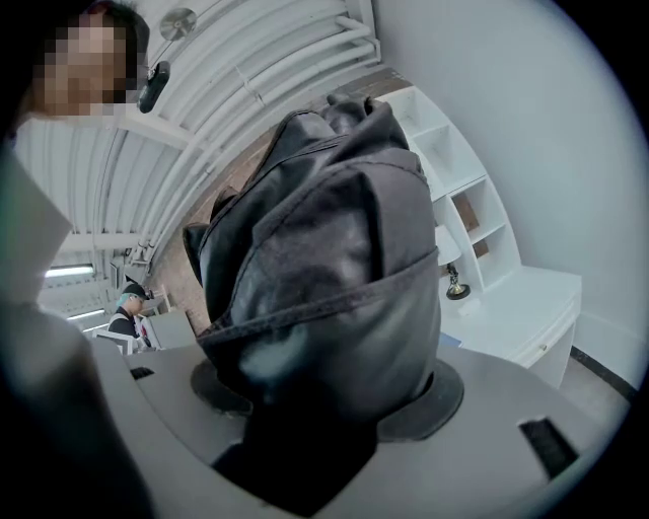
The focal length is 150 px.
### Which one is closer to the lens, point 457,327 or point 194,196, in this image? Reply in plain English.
It's point 457,327.

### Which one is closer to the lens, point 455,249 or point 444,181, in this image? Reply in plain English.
It's point 455,249.

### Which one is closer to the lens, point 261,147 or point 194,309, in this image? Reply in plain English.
It's point 261,147.

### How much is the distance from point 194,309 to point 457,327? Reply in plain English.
My estimate is 250.9 centimetres.

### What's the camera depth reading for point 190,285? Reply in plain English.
Its depth is about 155.8 centimetres.

